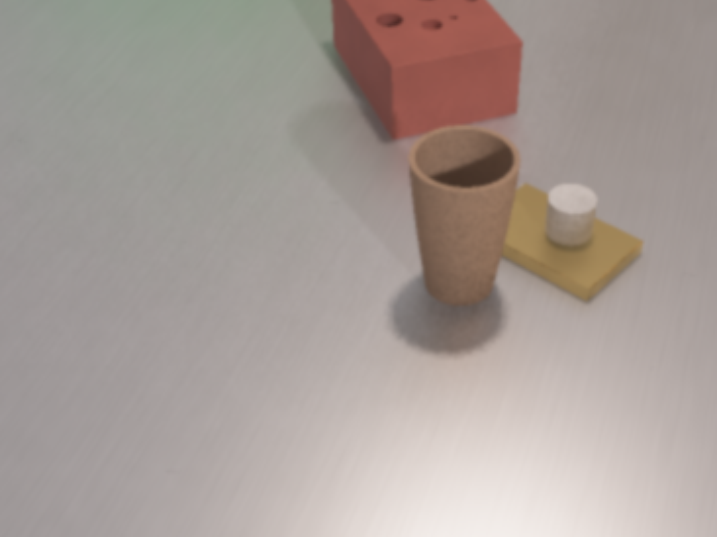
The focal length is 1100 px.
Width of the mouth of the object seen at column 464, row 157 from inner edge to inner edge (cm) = 5.9
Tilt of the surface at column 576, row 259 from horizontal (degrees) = 0
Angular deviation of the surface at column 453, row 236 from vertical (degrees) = 6
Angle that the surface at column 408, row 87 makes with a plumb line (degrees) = 0
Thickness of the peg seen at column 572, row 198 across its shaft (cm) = 3.2
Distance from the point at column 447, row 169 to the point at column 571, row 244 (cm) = 10.3
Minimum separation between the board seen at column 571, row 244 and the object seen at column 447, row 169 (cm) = 1.6
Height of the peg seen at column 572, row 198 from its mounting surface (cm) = 2.7
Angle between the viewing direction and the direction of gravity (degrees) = 48
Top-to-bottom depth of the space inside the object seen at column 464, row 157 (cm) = 9.7
